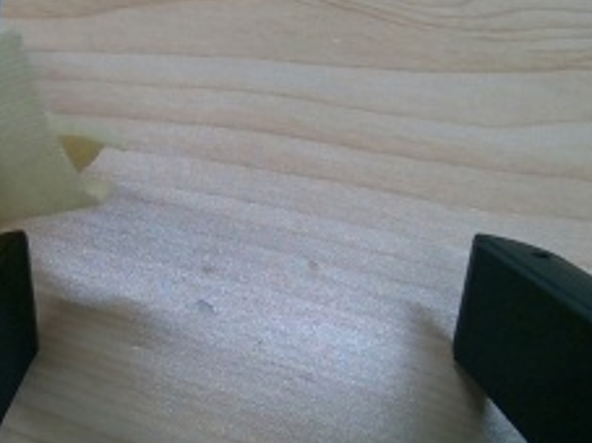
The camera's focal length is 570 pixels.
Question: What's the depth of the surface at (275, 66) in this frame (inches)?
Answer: It's 5.4 in away.

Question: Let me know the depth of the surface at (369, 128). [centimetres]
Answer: The camera is 13.1 cm from the surface at (369, 128).

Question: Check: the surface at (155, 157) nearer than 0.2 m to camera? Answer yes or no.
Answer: yes

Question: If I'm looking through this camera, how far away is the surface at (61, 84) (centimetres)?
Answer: 12.5 cm from the camera.

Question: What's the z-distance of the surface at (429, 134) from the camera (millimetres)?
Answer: That's 132 mm.

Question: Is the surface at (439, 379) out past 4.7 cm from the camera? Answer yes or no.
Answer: yes

